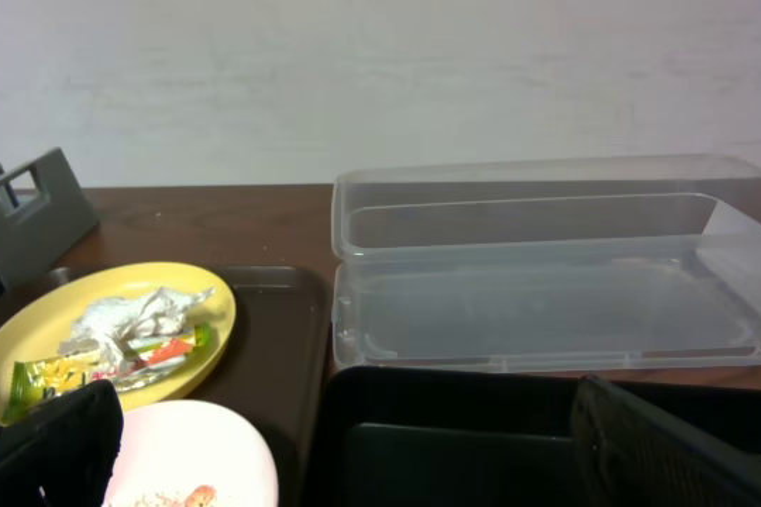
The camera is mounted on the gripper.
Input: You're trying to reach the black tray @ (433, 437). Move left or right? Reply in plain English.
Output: right
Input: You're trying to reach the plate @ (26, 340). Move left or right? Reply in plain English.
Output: left
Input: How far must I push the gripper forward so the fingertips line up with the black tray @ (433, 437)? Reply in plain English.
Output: The black tray @ (433, 437): 5.2 in.
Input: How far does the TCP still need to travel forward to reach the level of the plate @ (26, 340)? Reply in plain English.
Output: Around 8.9 in forward.
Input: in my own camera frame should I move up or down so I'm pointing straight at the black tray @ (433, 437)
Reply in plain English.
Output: I'd say down.
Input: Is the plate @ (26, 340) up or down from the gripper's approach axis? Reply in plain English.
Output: You'd move down.
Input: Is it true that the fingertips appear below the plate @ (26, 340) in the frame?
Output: Yes.
